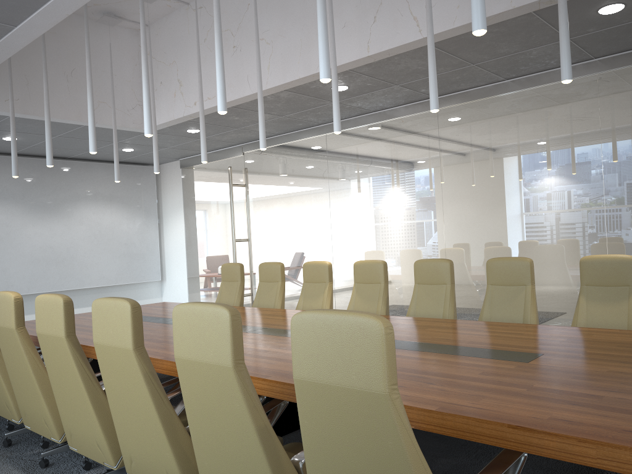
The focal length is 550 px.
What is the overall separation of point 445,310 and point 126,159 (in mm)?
7998

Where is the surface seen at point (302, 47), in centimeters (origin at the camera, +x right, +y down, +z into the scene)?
(-15, -212, 612)

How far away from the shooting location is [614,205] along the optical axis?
6039 millimetres

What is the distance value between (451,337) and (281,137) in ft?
20.1

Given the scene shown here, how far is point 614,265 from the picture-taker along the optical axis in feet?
14.8

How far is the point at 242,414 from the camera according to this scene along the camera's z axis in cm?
235

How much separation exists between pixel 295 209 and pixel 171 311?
10.8ft

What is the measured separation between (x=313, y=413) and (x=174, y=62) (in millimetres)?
6819

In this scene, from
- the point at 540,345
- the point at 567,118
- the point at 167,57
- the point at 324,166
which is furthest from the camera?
the point at 324,166

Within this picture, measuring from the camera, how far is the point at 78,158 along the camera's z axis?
10.7m

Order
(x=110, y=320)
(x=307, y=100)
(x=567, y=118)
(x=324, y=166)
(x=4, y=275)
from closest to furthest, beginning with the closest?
(x=110, y=320), (x=567, y=118), (x=307, y=100), (x=324, y=166), (x=4, y=275)

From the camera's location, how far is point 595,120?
20.1 ft

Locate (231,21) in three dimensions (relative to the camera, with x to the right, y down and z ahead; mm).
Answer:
(-1064, -2724, 6911)

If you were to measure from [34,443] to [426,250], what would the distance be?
5160 mm

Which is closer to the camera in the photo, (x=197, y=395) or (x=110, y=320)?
(x=197, y=395)

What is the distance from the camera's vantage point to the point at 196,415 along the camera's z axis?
261cm

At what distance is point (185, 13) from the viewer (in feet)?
24.8

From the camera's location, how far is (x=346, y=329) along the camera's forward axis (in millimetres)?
1886

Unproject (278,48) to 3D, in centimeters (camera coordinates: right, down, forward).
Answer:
(-44, -220, 638)

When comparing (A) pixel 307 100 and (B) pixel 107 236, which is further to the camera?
(B) pixel 107 236

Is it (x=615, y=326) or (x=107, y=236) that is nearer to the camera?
(x=615, y=326)

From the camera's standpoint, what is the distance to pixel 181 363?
2.56 m

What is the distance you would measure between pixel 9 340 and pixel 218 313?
255 cm
